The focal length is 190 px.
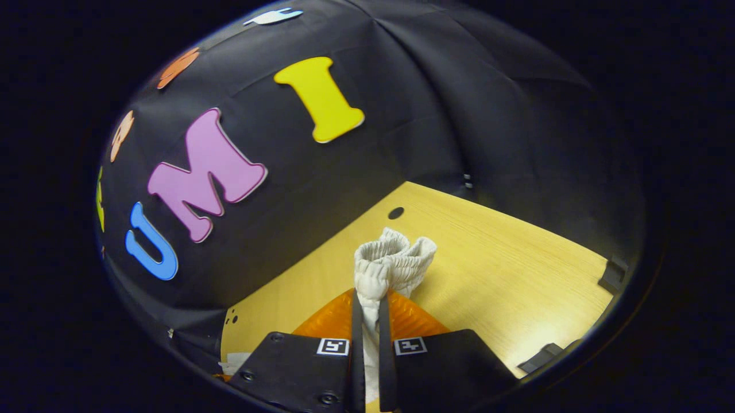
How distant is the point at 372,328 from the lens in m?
0.08

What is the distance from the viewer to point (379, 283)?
101mm

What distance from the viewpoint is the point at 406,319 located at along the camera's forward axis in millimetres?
80

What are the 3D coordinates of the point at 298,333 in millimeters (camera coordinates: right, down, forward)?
(-34, 67, 65)

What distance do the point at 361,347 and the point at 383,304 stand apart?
0.04 meters

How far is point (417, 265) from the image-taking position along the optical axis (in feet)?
0.44

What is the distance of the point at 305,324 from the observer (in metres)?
0.07

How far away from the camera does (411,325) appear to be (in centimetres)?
7.4

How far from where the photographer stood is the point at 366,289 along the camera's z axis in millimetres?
100

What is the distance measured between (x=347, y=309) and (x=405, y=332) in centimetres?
3.9

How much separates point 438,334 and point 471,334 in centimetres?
1.5

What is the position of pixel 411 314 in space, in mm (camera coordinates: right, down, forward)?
(24, 65, 85)

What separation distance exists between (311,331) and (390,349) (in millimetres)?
39

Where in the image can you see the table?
[517,269]

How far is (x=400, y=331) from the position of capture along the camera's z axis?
7.0 centimetres
